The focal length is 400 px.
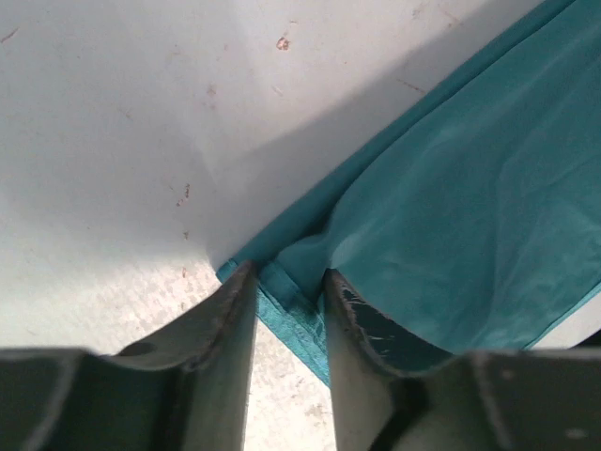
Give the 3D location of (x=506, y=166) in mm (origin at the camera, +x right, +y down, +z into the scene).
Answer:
(100, -29, 197)

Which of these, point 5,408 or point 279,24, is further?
point 279,24

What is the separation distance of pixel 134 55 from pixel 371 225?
108 millimetres

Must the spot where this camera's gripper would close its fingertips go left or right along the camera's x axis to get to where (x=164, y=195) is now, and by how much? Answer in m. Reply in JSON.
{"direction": "left", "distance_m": 0.040}

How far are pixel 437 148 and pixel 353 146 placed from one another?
0.128 ft

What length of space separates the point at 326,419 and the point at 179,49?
0.683 feet

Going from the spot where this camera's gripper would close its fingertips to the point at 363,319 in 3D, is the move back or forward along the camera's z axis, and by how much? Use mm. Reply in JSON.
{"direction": "back", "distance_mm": 56}

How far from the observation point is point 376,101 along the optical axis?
6.04 inches

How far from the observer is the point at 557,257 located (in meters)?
0.257

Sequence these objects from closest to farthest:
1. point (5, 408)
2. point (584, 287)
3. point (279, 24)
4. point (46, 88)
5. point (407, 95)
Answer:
point (5, 408)
point (46, 88)
point (279, 24)
point (407, 95)
point (584, 287)

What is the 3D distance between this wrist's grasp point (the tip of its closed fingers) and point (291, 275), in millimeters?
12

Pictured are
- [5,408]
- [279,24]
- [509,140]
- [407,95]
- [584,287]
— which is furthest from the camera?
[584,287]

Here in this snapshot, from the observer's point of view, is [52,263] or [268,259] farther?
[268,259]

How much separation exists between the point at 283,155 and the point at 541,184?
151 millimetres

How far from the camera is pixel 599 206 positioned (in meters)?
0.250

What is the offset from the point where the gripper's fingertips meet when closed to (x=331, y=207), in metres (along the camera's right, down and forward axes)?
(0.017, -0.026, 0.016)

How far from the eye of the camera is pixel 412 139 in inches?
6.54

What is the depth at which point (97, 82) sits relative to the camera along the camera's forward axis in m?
0.109

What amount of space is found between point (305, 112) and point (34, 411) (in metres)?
0.126

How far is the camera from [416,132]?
0.544 ft

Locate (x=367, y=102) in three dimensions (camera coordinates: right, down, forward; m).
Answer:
(0.025, -0.046, 0.152)

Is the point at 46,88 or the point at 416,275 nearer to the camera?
the point at 46,88

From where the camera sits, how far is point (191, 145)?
0.421ft

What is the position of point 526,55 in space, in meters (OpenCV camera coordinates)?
(0.096, -0.072, 0.173)

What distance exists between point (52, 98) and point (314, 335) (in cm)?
13.8

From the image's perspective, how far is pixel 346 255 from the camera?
0.562ft

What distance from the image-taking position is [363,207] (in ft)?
0.538
